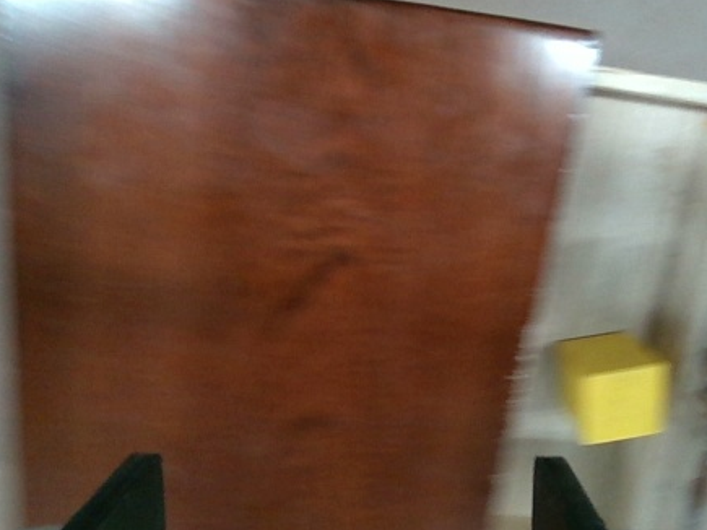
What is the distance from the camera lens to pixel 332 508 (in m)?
0.34

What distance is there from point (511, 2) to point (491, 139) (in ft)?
0.77

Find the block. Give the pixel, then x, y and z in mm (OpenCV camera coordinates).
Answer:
[613,386], at (168, 78, 398)

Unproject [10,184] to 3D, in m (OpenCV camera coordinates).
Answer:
(-0.153, -0.036, 0.287)

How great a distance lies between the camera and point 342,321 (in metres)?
0.31

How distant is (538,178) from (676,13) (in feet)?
0.94

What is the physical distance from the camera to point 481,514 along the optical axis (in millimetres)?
345

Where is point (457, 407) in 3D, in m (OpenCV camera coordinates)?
(0.054, 0.073, 0.324)

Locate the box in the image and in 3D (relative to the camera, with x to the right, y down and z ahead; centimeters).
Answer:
(270, 277), at (-3.9, 0.6, 30.0)

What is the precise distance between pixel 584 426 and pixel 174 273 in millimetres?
280

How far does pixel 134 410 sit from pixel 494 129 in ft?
0.73

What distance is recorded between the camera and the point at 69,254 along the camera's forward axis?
29.7 centimetres

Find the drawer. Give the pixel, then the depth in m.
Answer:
(659, 228), 0.513 m

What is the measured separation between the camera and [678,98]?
1.170ft

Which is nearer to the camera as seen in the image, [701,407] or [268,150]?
[268,150]

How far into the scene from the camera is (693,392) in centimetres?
42.5

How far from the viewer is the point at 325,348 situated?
0.31 m

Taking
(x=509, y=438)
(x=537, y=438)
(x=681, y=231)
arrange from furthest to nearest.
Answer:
(x=537, y=438) → (x=681, y=231) → (x=509, y=438)

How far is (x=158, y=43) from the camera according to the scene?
269 mm

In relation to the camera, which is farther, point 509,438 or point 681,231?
point 681,231
